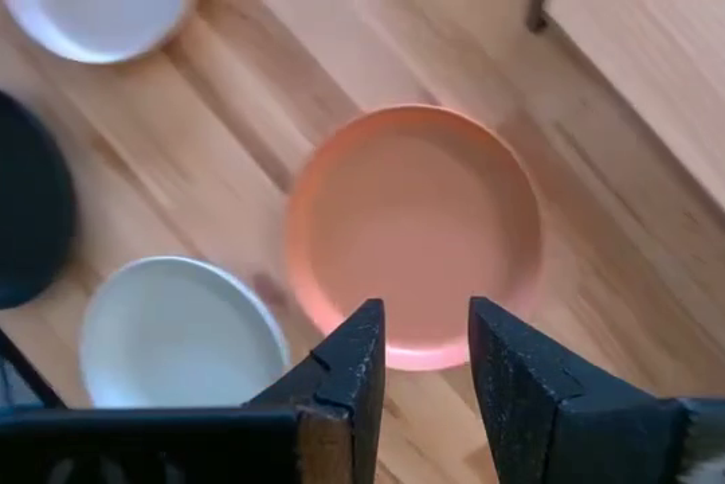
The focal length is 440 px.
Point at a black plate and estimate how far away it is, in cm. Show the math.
Position in the image: (10, 179)
Edge pixels: (12, 98), (12, 305)
Span in pixels = 305 - 98 = 207 px
True span ~ 18.0 cm
Distance = focal length * true span / span in pixels = 440 * 18.0 / 207 = 38.3 cm
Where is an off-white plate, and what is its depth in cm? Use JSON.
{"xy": [183, 343], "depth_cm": 37.9}
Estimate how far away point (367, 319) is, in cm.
9.0
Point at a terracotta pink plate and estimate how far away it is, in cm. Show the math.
Position in the image: (412, 215)
Edge pixels: (413, 106), (413, 370)
Span in pixels = 370 - 106 = 264 px
True span ~ 18.8 cm
Distance = focal length * true span / span in pixels = 440 * 18.8 / 264 = 31.3 cm
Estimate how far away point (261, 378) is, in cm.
36.8
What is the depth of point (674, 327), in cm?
29.5
